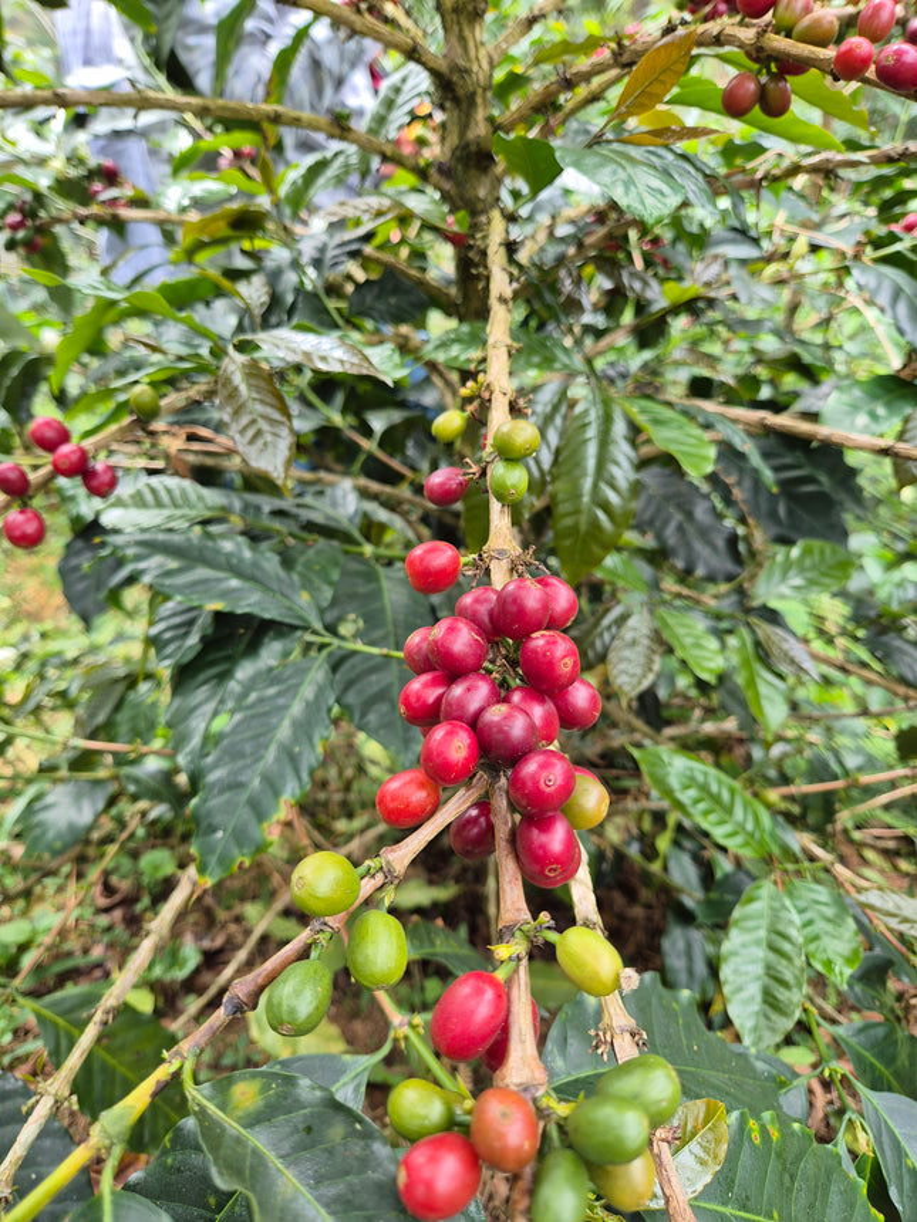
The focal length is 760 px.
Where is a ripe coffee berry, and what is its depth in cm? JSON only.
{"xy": [468, 1016], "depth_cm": 12.4}
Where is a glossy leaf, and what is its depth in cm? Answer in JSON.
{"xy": [262, 765], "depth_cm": 23.8}
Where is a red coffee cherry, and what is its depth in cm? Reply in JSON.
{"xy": [503, 1128], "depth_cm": 11.1}
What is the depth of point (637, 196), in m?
0.21
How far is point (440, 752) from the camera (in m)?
0.14
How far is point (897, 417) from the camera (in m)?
0.29
